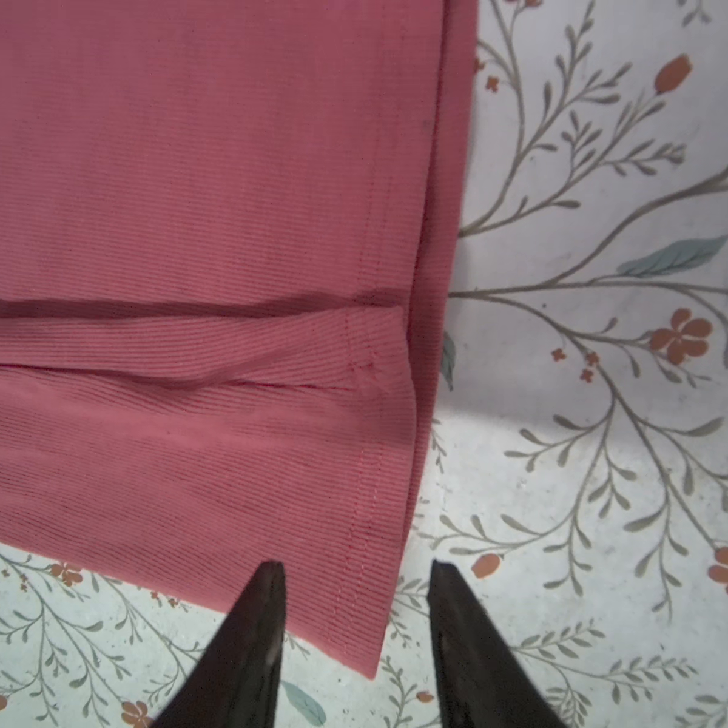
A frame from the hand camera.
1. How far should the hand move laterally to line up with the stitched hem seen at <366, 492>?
Right by 0.4 cm.
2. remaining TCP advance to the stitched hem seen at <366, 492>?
4.4 cm.
